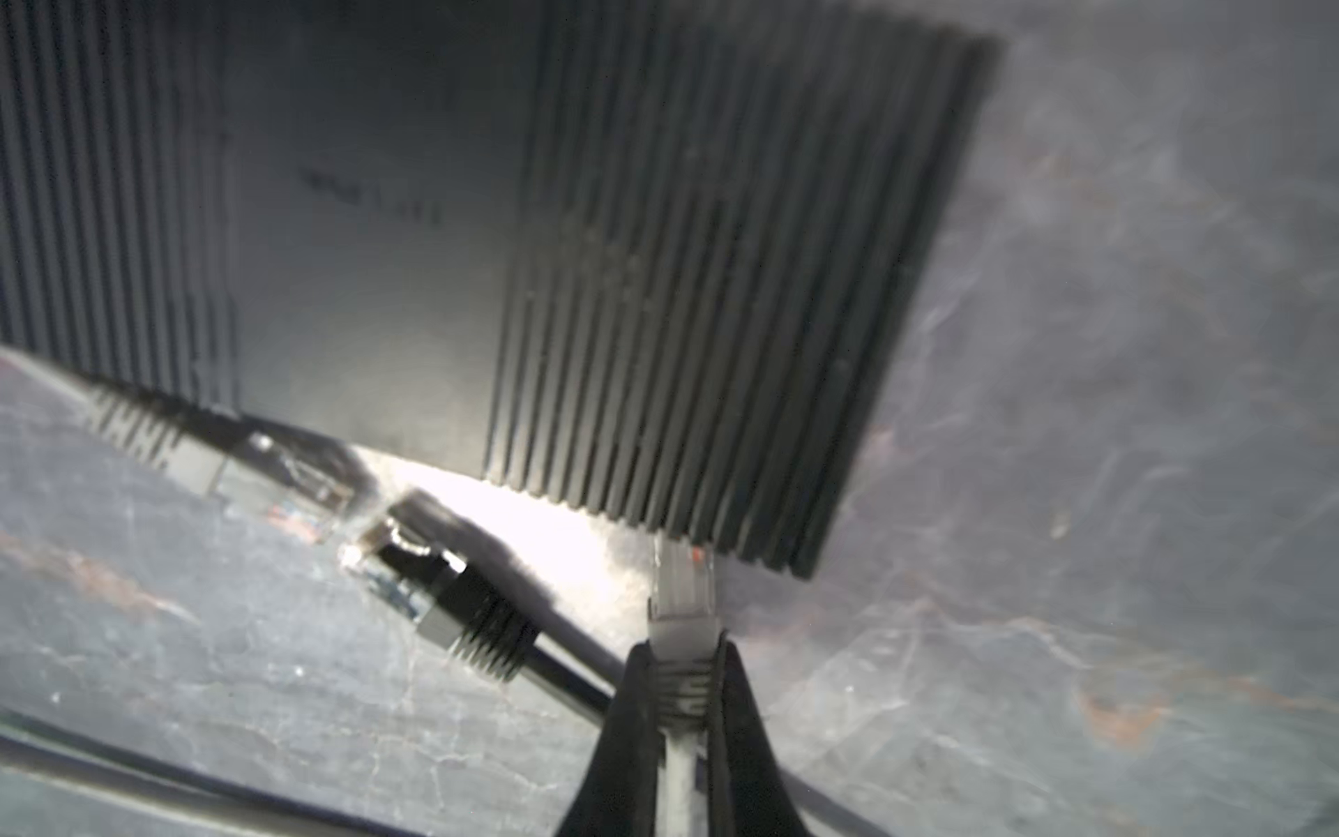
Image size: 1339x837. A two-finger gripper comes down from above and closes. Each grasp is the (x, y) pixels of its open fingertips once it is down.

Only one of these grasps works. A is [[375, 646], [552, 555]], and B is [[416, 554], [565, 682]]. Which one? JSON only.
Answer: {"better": "A", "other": "too_narrow"}

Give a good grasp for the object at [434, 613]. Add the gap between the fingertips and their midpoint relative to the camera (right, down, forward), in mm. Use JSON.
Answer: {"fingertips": [[432, 679], [539, 536]], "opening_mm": 48, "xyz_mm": [-43, 44, 106]}

